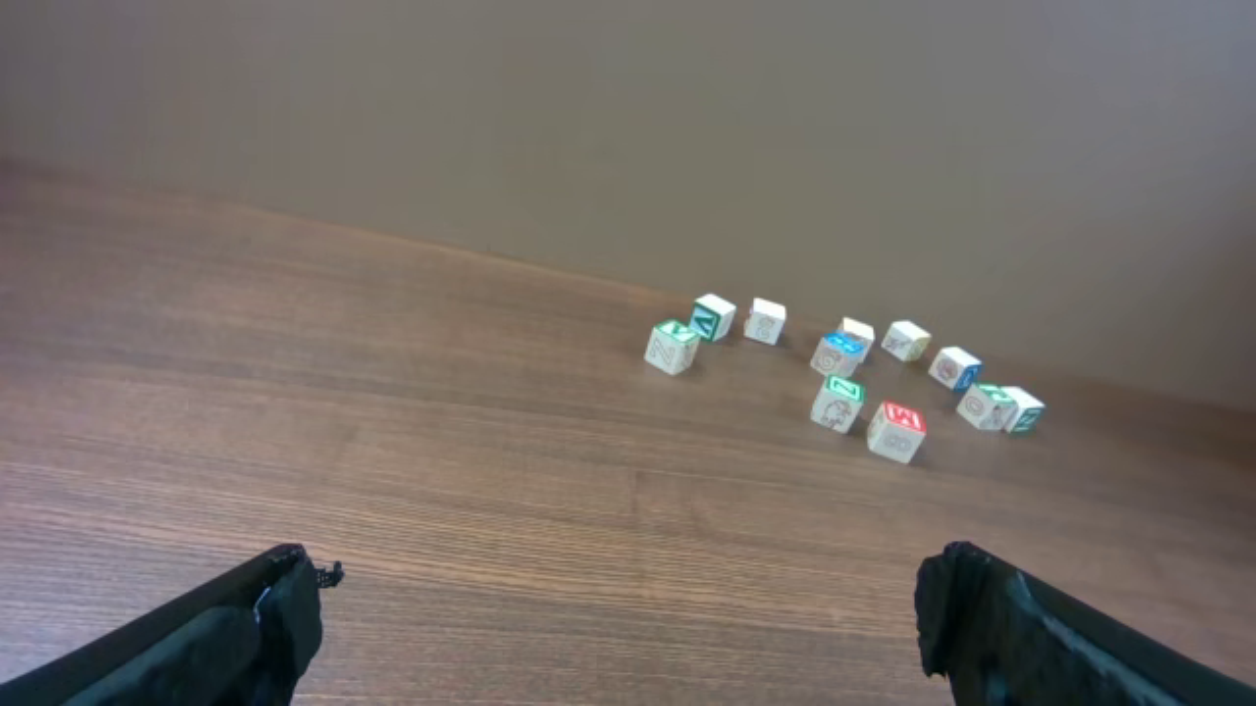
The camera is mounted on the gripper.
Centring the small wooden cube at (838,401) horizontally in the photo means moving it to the left.
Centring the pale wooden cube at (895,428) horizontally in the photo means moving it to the left.
